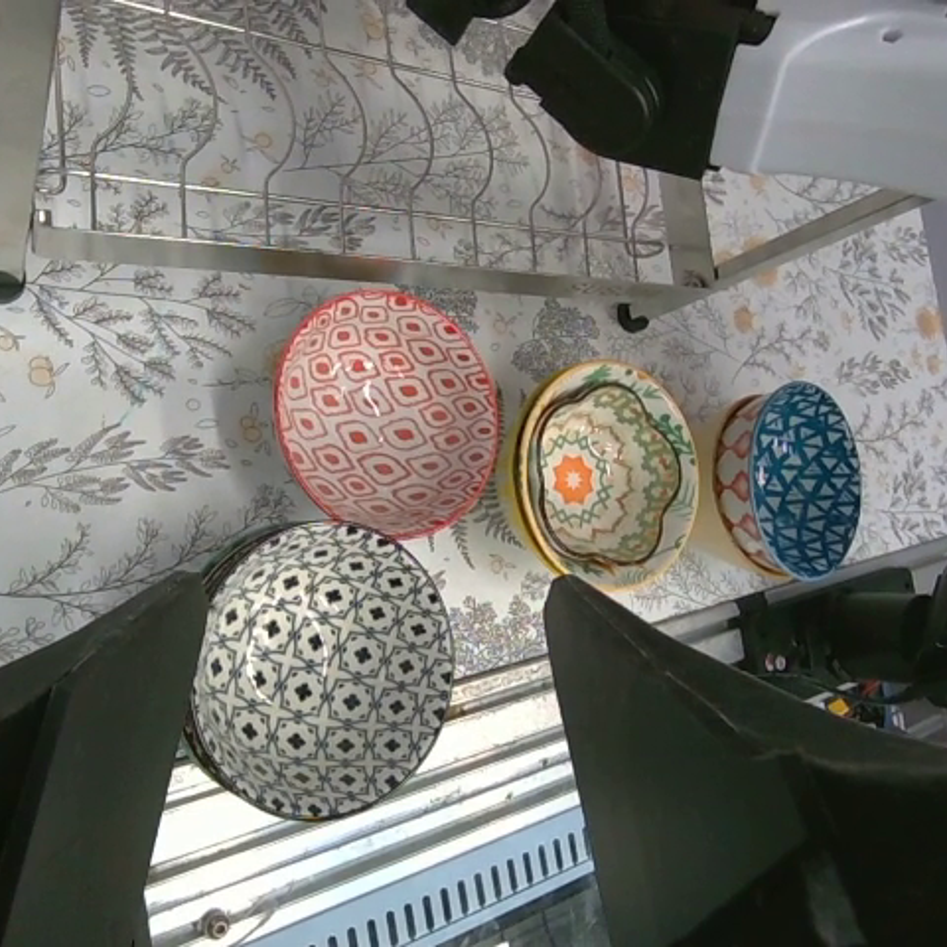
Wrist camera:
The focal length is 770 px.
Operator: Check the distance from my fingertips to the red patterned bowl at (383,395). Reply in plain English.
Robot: The red patterned bowl at (383,395) lies roughly 26.3 cm from the fingertips.
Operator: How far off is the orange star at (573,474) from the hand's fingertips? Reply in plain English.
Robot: The straight-line distance between the gripper tips and the orange star at (573,474) is 30.6 cm.
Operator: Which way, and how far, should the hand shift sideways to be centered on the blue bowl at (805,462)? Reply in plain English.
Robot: The horizontal offset in the image from the tool tip to the blue bowl at (805,462) is 27.0 cm right.
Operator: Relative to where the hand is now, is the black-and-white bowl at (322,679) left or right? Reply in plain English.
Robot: To line up with the black-and-white bowl at (322,679), the gripper must shift left.
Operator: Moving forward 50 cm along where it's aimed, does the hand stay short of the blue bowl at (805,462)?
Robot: no
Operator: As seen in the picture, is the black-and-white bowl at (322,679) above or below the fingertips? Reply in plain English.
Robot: In the picture, the black-and-white bowl at (322,679) is below the fingertips.
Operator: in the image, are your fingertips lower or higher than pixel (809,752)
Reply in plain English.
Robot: The fingertips are higher in the image.
